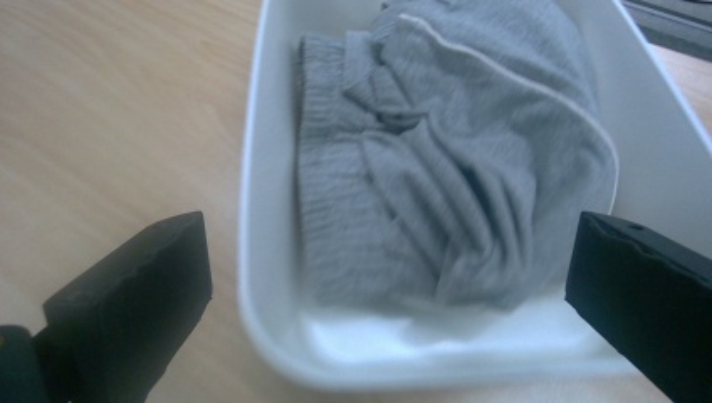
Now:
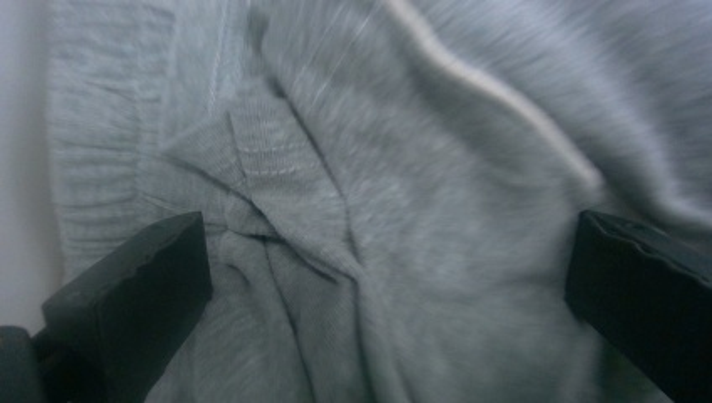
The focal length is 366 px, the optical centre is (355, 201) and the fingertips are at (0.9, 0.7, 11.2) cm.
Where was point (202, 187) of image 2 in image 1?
[356, 108]
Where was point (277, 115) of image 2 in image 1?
[388, 74]
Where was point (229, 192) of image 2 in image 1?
[367, 110]
